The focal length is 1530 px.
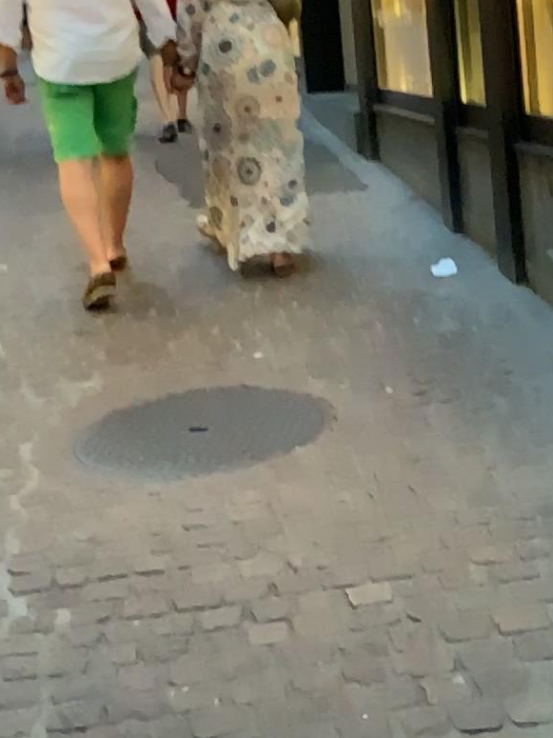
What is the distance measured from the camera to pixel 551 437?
12.6 ft

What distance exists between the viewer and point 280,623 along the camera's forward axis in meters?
3.03

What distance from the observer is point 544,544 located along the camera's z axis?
10.6 ft

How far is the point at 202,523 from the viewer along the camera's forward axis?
3.58 meters

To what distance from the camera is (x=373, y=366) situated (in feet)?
15.1

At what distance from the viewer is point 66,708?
2.79 m
